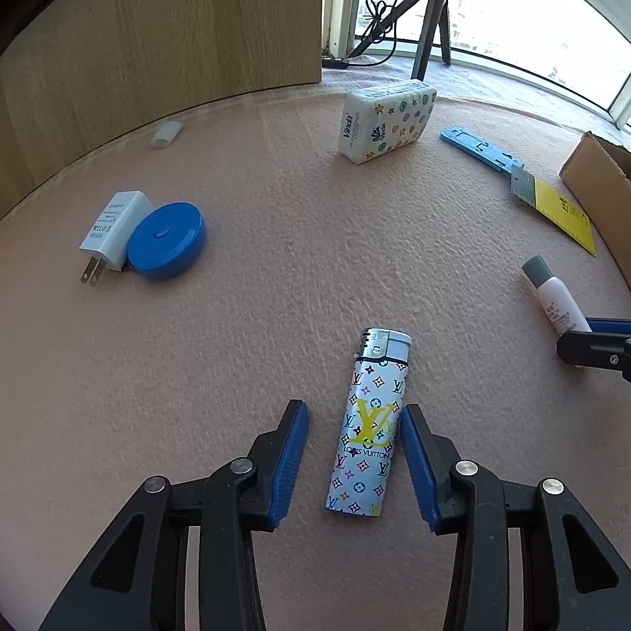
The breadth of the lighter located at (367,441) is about 2.2 centimetres.
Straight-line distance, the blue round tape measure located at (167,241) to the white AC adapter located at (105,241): 4.2 centimetres.
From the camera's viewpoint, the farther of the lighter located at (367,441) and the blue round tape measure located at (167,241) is the blue round tape measure.
